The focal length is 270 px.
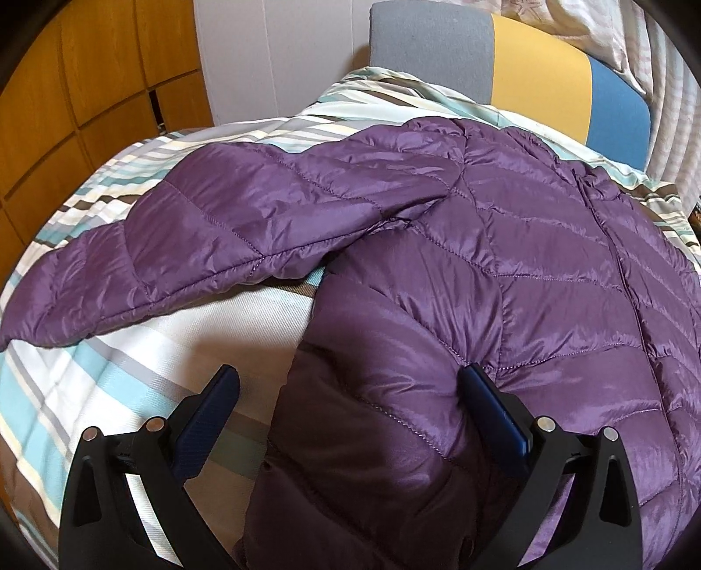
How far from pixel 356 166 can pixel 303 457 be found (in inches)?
6.24

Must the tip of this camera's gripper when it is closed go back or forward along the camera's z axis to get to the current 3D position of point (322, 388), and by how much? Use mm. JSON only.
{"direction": "back", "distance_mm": 37}

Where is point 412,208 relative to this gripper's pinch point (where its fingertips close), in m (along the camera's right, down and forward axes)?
(0.034, -0.082, 0.012)

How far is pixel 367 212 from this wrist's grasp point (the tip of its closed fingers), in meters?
0.08

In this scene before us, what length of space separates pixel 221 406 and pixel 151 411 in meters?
0.05

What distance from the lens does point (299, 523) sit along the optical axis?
0.203 ft

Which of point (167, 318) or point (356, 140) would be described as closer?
point (167, 318)

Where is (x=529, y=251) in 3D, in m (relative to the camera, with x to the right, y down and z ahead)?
(0.105, -0.025, 0.133)

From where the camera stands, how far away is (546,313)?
10.5 cm

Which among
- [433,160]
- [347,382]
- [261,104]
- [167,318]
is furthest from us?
[261,104]

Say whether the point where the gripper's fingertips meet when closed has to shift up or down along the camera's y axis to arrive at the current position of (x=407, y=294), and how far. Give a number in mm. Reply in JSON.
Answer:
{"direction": "up", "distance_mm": 35}

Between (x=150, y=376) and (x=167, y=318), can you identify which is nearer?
(x=150, y=376)

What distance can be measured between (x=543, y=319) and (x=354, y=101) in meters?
0.54

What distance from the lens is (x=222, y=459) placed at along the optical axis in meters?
0.09

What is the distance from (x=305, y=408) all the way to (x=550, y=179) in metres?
0.29

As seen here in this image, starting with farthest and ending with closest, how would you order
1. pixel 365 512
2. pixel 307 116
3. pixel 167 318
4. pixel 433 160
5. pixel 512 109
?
pixel 512 109 → pixel 307 116 → pixel 433 160 → pixel 167 318 → pixel 365 512

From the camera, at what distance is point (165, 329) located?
0.12 m

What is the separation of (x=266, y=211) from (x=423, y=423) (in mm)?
119

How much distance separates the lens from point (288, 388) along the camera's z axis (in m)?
0.10

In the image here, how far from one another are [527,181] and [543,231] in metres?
0.07

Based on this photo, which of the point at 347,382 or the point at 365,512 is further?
the point at 347,382

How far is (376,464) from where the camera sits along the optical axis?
0.241 ft

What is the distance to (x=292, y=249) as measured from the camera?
122mm

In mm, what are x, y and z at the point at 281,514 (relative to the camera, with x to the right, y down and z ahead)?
(-22, 72, 64)

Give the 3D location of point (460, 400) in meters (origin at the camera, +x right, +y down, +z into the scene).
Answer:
(0.043, 0.041, 0.093)

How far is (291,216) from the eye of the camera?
12.7cm

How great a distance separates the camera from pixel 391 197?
0.14 meters
